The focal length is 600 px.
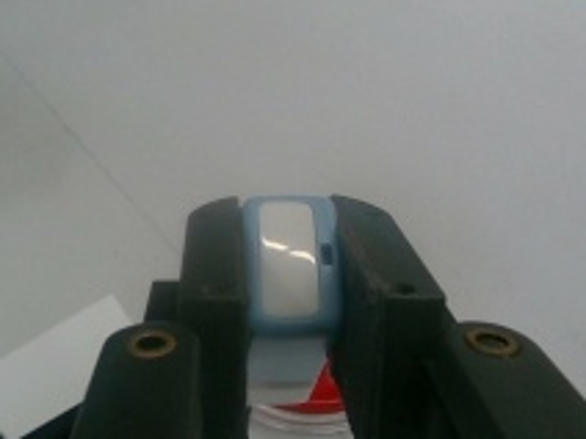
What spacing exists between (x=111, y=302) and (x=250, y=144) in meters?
0.100

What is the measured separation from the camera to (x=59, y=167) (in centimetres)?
26.8

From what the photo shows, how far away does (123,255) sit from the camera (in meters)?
0.237

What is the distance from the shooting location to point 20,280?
8.96 inches

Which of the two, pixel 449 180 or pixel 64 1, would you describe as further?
pixel 64 1

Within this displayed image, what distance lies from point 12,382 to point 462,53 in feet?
0.879

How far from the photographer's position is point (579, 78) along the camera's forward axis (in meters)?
0.315

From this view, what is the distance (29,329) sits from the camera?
0.700 ft

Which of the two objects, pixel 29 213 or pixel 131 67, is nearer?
pixel 29 213

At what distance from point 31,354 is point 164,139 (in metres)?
0.119

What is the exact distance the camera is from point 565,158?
277 millimetres

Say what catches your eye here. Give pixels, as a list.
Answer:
- red petri dish (308, 407)

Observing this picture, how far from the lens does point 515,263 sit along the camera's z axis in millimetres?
240

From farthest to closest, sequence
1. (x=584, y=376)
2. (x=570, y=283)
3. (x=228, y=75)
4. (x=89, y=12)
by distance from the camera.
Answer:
(x=89, y=12), (x=228, y=75), (x=570, y=283), (x=584, y=376)

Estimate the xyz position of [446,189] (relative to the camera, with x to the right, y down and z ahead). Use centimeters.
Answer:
(6.4, -1.3, 26.4)

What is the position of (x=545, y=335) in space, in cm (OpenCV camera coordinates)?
(8.7, 4.0, 22.0)

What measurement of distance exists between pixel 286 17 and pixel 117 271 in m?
0.192

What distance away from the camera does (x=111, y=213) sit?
251mm
